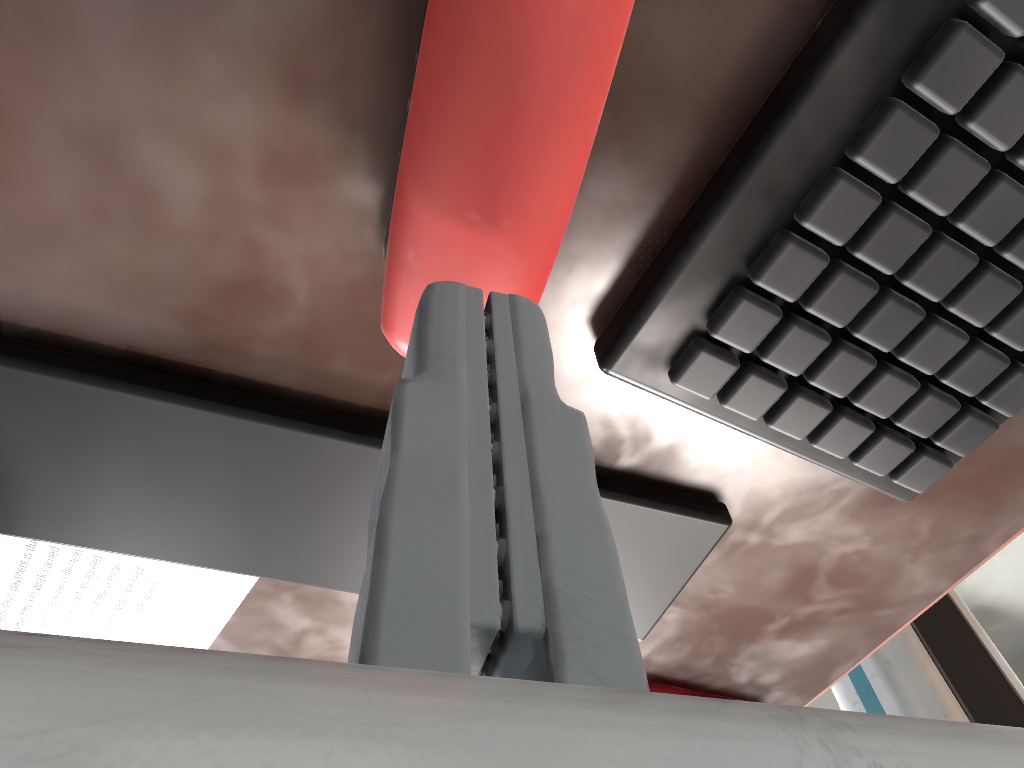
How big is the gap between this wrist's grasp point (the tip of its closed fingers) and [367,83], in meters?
0.068

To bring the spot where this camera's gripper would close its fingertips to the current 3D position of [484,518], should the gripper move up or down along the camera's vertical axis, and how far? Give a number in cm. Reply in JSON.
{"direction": "down", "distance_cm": 3.5}

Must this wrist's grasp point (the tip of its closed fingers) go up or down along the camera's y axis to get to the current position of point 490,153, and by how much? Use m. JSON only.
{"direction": "up", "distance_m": 0.023}

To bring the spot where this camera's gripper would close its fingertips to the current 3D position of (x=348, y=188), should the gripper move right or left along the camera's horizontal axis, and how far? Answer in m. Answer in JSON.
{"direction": "left", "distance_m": 0.036}

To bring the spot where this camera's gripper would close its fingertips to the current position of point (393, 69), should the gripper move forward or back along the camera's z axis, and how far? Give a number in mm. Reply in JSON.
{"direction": "forward", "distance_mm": 26}

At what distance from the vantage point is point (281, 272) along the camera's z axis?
20.1cm

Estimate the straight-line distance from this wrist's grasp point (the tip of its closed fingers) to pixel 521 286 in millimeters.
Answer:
11

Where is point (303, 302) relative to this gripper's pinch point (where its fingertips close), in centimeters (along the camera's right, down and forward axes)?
(-5.4, -0.5, 6.2)

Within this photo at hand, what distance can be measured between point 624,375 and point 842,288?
65 millimetres

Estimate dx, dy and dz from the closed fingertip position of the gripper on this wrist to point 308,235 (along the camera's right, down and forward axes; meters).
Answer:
(-0.049, -0.023, 0.050)

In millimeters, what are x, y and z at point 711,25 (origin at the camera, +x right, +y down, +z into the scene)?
(49, -89, 169)

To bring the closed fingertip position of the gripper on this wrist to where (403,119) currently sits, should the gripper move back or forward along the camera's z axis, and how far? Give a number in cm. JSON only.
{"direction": "forward", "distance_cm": 3.3}

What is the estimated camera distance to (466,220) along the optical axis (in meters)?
0.133

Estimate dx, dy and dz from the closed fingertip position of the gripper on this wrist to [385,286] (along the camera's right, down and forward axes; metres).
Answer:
(-0.018, -0.001, 0.001)

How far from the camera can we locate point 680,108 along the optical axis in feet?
0.592

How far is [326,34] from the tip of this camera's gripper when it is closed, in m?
0.077

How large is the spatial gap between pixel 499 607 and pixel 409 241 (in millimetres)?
87

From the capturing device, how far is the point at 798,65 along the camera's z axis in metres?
0.169

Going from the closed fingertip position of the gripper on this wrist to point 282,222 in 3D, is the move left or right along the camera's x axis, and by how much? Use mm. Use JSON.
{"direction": "left", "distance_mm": 56}

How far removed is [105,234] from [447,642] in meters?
0.179
